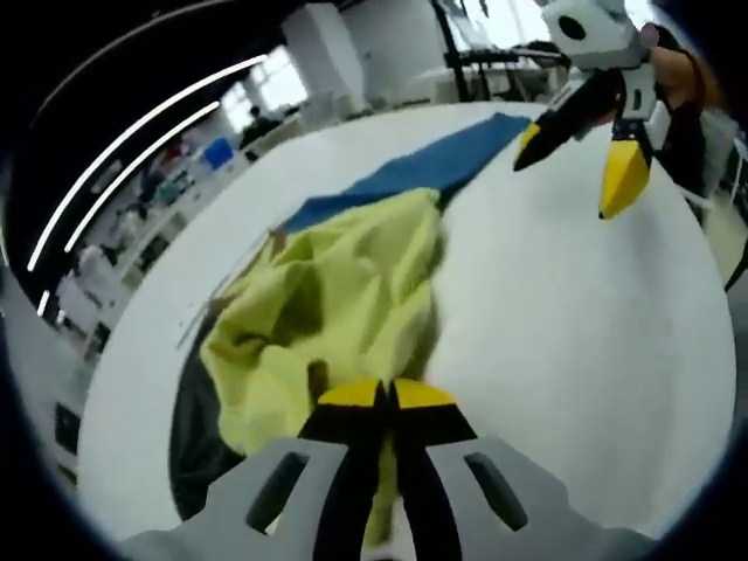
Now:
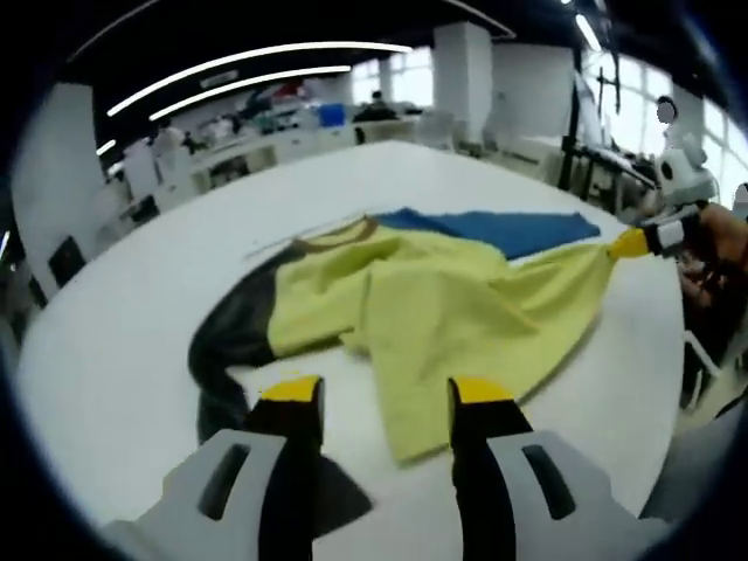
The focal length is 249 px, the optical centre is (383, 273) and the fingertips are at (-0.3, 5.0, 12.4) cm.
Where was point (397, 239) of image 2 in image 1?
[306, 238]
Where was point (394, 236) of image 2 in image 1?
[301, 237]
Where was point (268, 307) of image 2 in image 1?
[212, 399]
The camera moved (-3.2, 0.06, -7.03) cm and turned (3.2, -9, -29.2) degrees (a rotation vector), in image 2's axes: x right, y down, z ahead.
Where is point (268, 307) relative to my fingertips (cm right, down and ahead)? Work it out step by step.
Same point in image 1: (212, 399)
Lens distortion: too large to triangulate
Estimated depth: about 24.5 cm
Right of the camera: about -12.4 cm
Down from the camera: about 3.7 cm
From the fingertips = (right, down, depth) - fingertips = (-12.4, 3.7, 24.5) - (-0.3, 5.0, 12.4) = (-12.1, -1.3, 12.1) cm
Between the fingers? no
